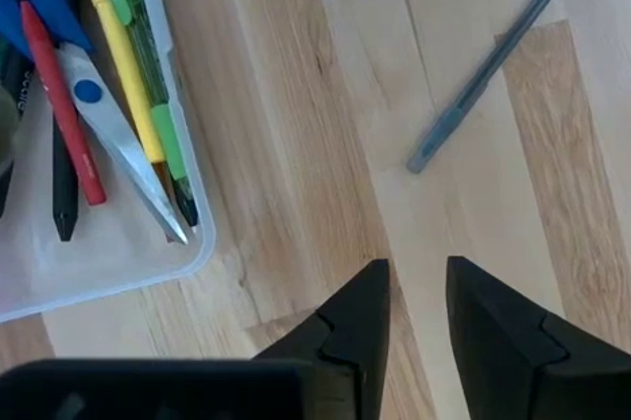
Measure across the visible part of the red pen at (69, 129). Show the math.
Actual size ≈ 9.1 cm
Endpoints: (26, 1), (95, 204)
Apparent size = √((95 − 26)² + (204 − 1)²) = 214 px
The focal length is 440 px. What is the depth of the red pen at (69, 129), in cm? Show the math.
Distance = focal length × actual size / apparent size = 440 × 9.1 / 214 = 18.7 cm
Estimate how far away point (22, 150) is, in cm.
20.6
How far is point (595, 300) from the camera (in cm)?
25.4
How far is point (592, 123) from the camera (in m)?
0.25
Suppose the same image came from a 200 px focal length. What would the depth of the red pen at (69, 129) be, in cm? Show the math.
Distance = focal length × actual size / apparent size = 200 × 9.1 / 214 = 8.5 cm
